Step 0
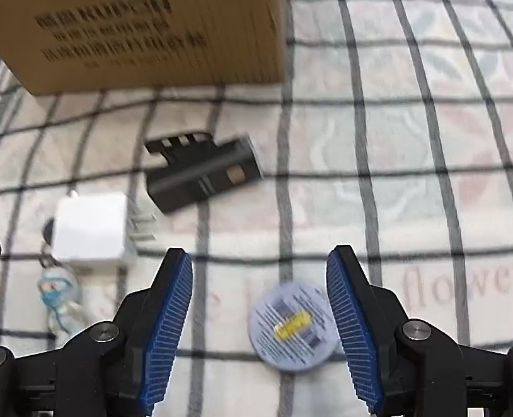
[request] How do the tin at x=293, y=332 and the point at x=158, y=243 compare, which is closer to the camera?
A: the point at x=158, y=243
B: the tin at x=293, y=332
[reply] B
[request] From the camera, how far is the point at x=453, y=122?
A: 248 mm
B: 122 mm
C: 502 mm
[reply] A
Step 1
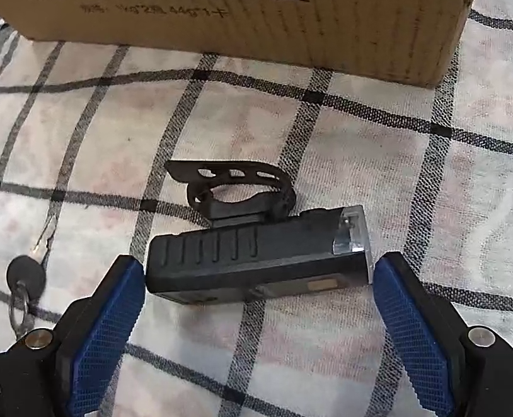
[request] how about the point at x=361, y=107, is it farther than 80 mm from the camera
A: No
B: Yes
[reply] B
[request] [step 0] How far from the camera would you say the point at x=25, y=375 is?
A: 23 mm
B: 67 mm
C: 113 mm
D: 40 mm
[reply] B
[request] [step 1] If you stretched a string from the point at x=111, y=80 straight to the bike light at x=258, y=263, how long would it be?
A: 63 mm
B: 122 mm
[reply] B
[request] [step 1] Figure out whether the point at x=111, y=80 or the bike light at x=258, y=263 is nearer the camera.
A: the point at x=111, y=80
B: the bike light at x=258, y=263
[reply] B
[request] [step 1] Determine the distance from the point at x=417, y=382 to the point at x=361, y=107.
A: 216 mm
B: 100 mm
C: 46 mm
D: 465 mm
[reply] B
